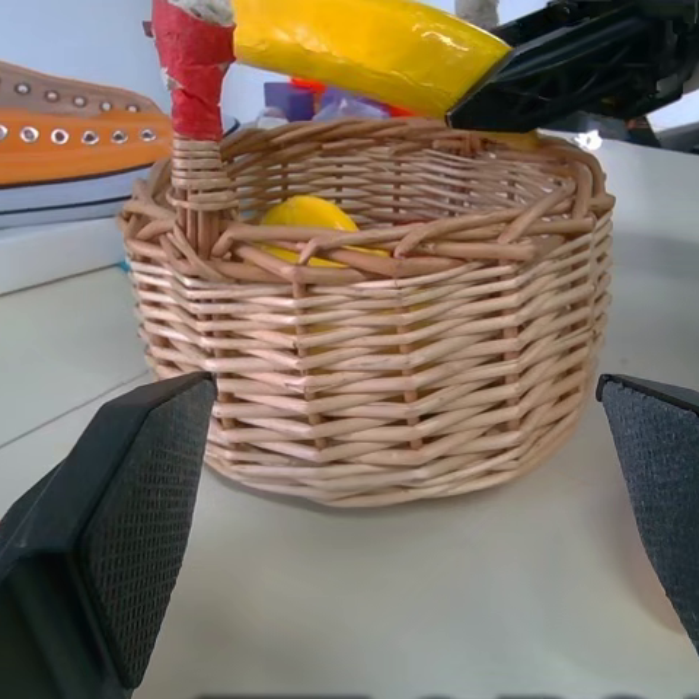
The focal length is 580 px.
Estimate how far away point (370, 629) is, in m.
0.173
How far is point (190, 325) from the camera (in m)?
0.184
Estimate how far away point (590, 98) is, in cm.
20.4
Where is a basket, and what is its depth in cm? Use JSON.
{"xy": [417, 370], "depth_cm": 17.9}
